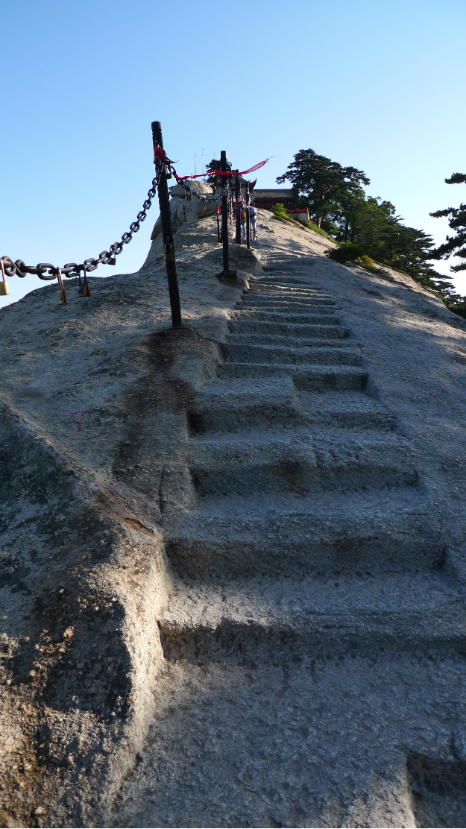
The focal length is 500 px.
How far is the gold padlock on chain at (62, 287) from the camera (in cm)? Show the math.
Opposite edges: (59, 267), (63, 303)
Physical span ≈ 30.8 cm
Apparent span = √((63 - 59)² + (303 - 267)²) = 36 px
Depth = focal length · physical span / apparent span = 500 · 30.8 / 36 = 427.8 cm
